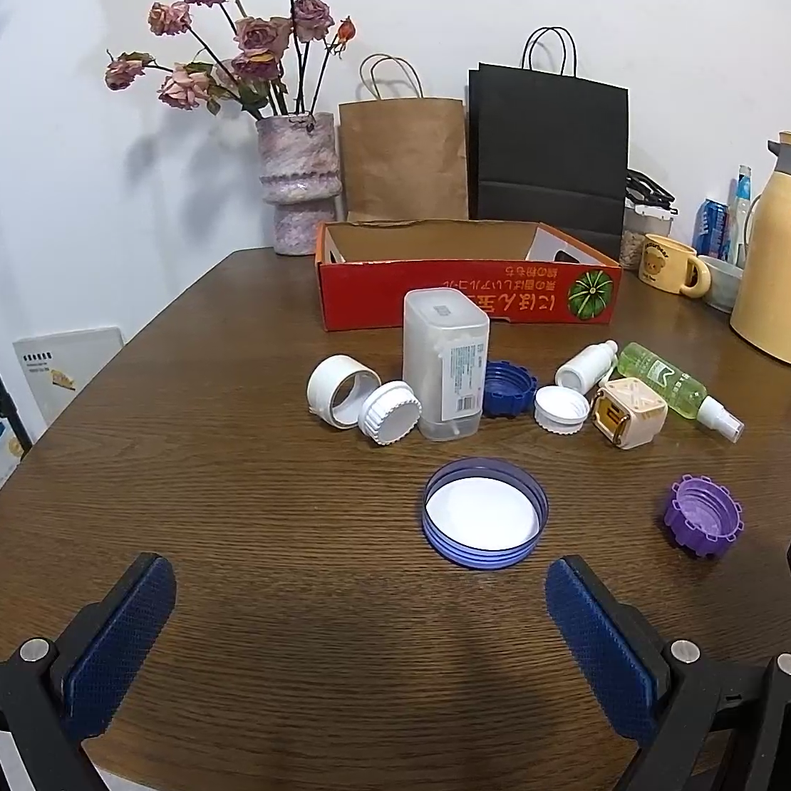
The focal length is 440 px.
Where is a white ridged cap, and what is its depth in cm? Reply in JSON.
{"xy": [390, 422], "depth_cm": 26.1}
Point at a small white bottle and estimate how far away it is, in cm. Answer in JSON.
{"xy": [586, 363], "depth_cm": 30.4}
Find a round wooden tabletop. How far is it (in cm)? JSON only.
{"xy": [247, 517], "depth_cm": 23.6}
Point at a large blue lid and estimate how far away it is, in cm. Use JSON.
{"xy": [485, 512], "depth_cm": 22.5}
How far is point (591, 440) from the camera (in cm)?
27.1
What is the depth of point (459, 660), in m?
0.163
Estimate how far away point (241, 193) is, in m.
0.705
